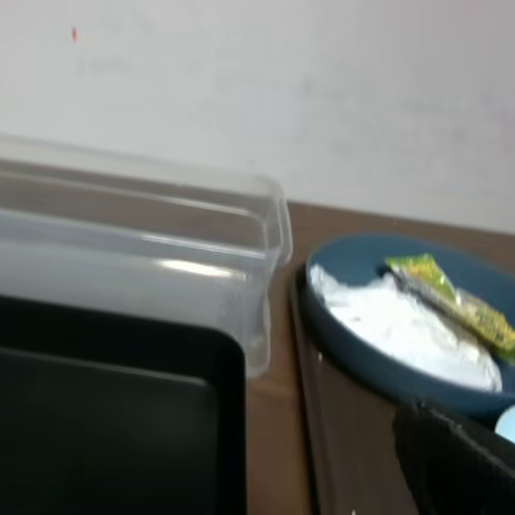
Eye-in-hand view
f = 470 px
Prompt: what's the side-to-side gap from the fingers to the black tray at (109, 391)
Write numbers in words.
Response: Left two inches

Prompt: From this vantage point, how far off is the black tray at (109, 391)? Write numbers in words.
Response: Twelve inches

